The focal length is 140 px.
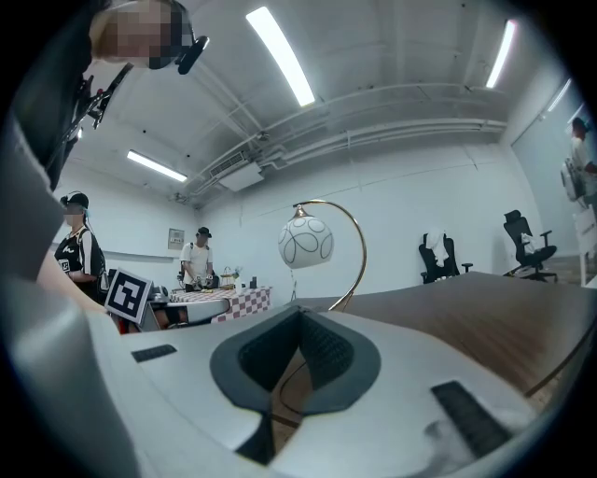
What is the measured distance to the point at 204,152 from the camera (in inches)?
93.54

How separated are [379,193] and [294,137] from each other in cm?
171.8

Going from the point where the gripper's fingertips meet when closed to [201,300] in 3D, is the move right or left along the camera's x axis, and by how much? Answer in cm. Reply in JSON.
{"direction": "left", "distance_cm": 91.6}

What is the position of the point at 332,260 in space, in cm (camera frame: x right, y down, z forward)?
(53.3, 35.3, 219.7)

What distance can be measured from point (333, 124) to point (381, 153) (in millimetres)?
1088

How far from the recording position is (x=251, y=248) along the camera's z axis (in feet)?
9.354

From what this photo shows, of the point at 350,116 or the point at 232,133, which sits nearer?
the point at 350,116

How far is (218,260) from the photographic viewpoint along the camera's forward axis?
10.613 feet

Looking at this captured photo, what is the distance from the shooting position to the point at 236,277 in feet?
4.702

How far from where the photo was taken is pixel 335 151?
2385 millimetres

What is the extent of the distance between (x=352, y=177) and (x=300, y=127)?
1.240 m

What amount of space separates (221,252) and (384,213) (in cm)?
355.9

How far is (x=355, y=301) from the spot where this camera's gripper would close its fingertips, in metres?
0.707

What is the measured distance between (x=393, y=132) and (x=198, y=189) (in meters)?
4.189

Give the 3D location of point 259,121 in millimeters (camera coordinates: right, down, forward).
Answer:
(-712, -2101, 2070)

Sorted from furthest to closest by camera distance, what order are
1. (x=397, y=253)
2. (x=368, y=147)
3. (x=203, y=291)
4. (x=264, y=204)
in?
(x=264, y=204)
(x=368, y=147)
(x=397, y=253)
(x=203, y=291)

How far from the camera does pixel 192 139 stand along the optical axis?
196.1cm

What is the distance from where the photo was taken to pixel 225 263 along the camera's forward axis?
10.259 ft

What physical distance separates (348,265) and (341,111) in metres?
2.693

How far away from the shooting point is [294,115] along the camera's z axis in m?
1.557

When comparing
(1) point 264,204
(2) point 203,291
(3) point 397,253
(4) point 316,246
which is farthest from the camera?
(1) point 264,204

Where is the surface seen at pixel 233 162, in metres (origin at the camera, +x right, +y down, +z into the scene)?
(-1.175, -1.347, 2.218)

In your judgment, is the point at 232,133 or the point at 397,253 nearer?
the point at 397,253

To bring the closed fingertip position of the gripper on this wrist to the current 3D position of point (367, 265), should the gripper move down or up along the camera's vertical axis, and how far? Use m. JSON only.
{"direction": "down", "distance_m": 0.365}

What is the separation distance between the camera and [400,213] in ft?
6.120

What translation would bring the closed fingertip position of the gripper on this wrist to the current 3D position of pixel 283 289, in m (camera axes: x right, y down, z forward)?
(-0.286, 0.894, 2.358)

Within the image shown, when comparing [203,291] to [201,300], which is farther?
[203,291]
